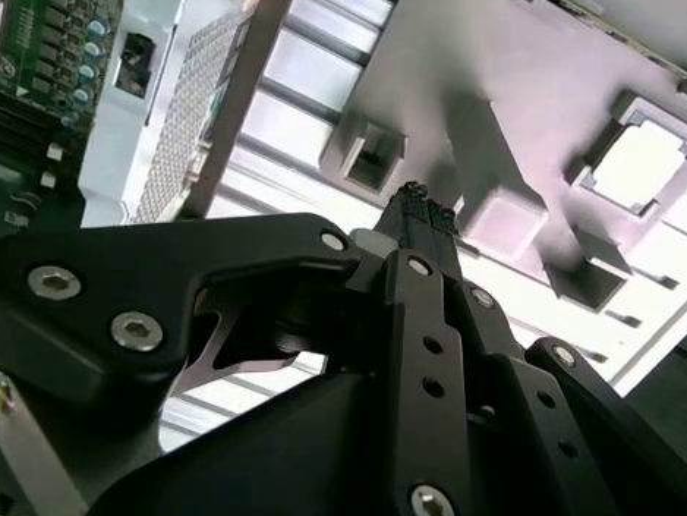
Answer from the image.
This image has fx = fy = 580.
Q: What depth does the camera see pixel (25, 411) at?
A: Around 72 millimetres.
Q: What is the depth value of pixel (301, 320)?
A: 111 millimetres.
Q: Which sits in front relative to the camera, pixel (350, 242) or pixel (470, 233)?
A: Pixel (350, 242) is closer.
